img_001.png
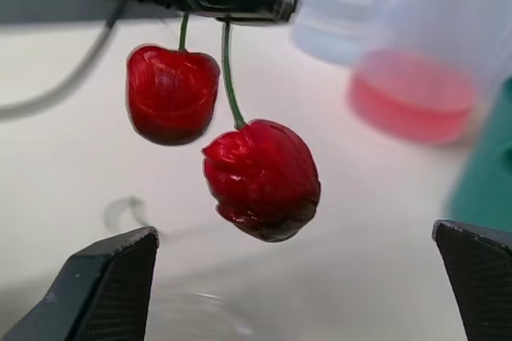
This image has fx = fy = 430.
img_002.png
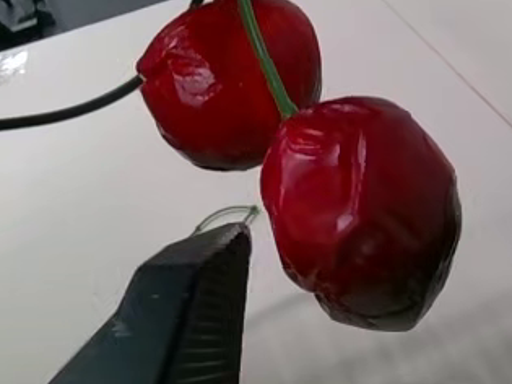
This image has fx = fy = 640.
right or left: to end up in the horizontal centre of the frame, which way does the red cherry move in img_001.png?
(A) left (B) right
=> B
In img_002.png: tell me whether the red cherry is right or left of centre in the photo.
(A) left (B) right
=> B
